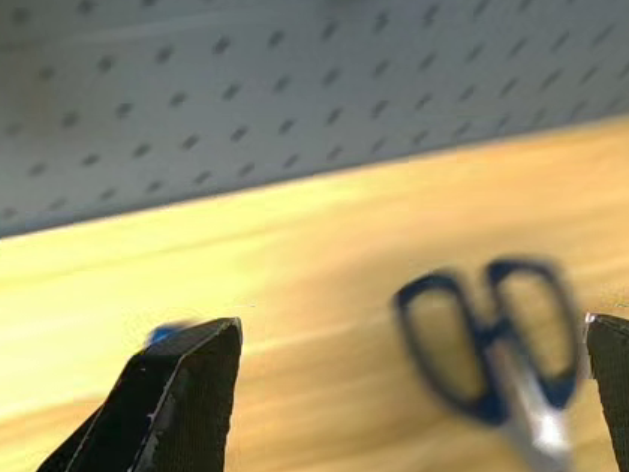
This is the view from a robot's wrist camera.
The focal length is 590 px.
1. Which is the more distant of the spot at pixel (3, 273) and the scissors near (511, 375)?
The spot at pixel (3, 273)
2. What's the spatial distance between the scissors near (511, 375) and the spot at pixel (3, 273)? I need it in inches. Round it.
10 inches
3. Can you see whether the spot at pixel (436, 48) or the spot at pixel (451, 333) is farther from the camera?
The spot at pixel (436, 48)
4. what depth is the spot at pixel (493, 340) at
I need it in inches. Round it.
10 inches
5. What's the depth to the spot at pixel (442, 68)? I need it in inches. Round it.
13 inches
